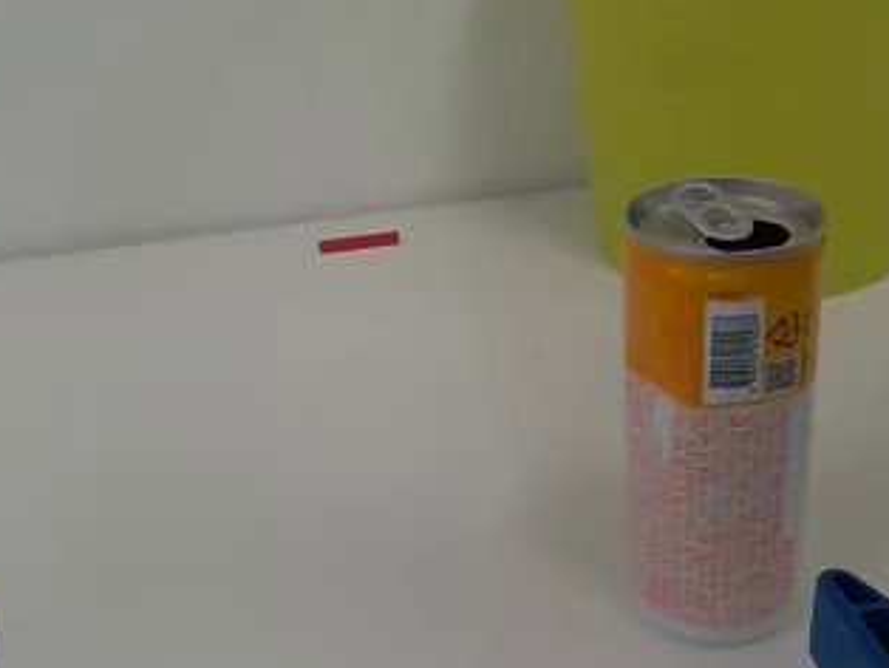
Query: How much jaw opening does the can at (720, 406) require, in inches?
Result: Approximately 1.9in.
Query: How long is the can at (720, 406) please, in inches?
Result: That's around 5.4in.
